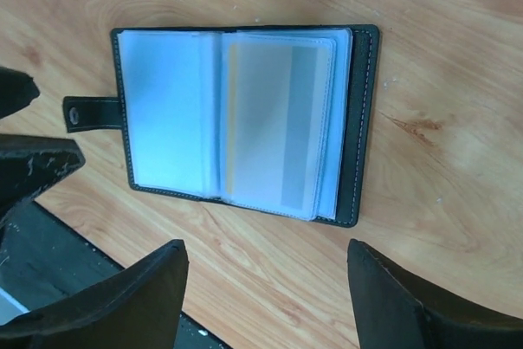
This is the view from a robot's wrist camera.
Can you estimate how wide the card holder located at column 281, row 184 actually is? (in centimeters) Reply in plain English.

Maybe 10.1 centimetres.

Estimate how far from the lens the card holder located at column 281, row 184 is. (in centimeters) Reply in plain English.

Close to 21.0 centimetres.

